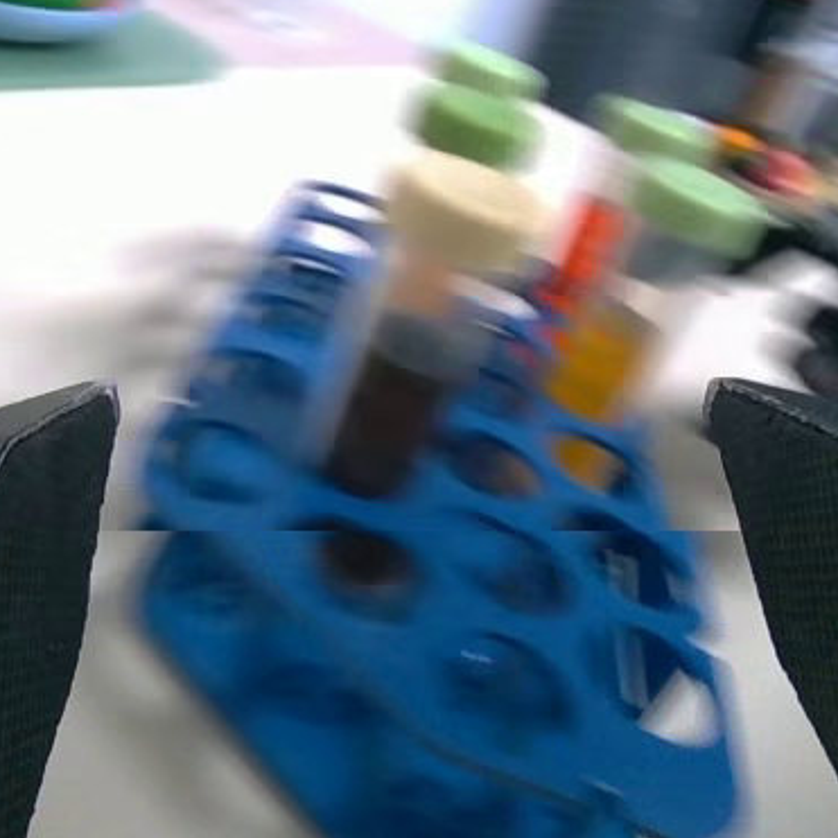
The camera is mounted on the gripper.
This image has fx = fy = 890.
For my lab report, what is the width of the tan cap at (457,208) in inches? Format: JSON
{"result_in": 1.2}
